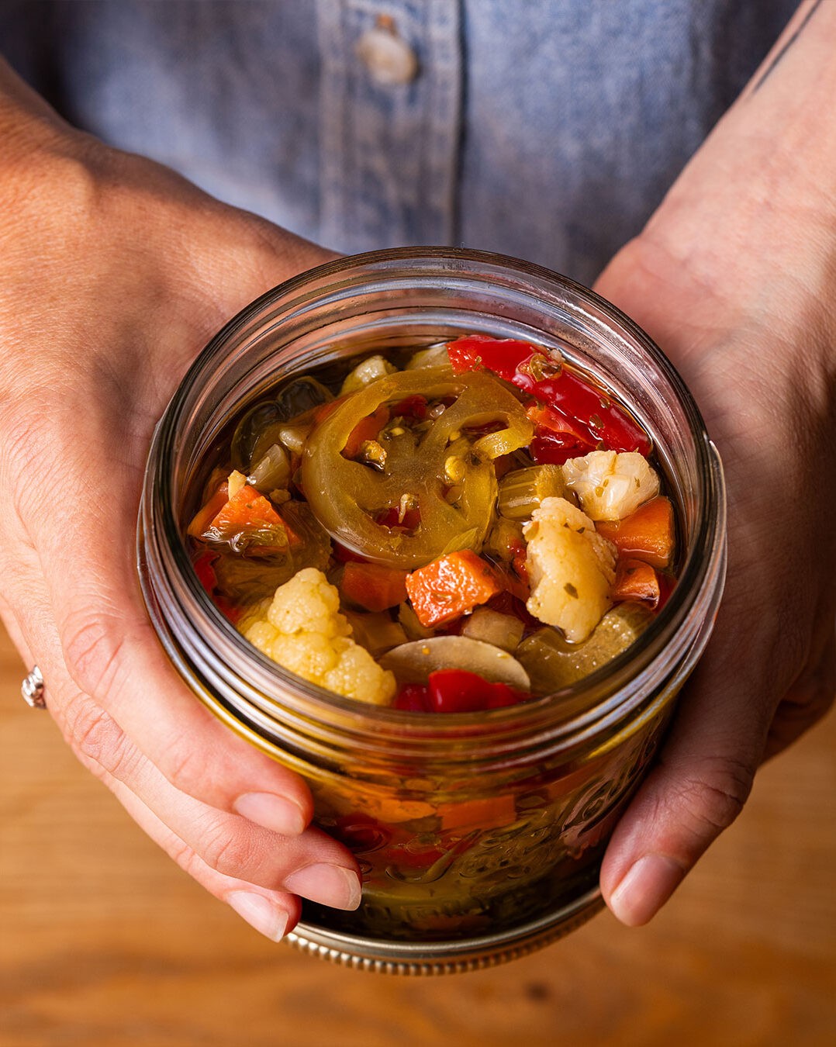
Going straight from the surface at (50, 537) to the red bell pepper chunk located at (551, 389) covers 87 millimetres.
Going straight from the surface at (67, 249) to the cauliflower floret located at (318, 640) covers 109 millimetres.
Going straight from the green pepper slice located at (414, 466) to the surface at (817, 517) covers 83 millimetres.
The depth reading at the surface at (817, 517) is 311 millimetres.
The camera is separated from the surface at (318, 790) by 258 millimetres.
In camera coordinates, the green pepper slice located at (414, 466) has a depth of 276 millimetres.
